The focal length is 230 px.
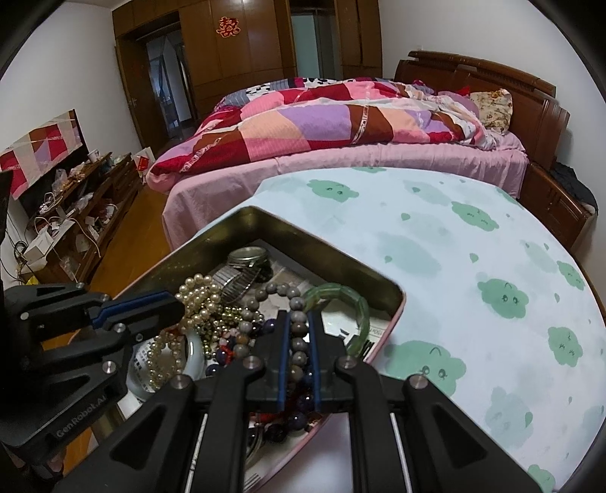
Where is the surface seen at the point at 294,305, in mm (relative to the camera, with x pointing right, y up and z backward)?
(-1, -27, -134)

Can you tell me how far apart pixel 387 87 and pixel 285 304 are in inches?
55.73

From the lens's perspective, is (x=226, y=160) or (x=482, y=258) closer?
(x=482, y=258)

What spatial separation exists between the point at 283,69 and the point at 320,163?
2.72 metres

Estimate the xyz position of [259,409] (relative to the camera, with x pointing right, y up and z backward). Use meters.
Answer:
(-0.012, -0.051, -0.066)

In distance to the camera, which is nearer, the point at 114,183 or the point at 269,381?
the point at 269,381

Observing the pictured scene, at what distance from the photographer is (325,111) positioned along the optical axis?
0.74 m

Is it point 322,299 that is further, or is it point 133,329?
point 322,299

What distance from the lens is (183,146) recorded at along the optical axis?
74.3cm

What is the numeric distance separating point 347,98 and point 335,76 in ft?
7.97

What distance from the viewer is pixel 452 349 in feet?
0.46

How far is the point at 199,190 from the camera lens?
0.71m

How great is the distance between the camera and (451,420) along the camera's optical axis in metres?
0.04

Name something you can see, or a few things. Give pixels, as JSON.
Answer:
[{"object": "shelf", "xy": [76, 212]}]

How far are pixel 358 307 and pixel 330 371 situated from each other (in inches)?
3.36

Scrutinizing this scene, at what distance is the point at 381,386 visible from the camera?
6.4cm

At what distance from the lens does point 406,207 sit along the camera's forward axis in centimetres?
25.1

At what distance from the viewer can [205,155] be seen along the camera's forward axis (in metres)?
0.71
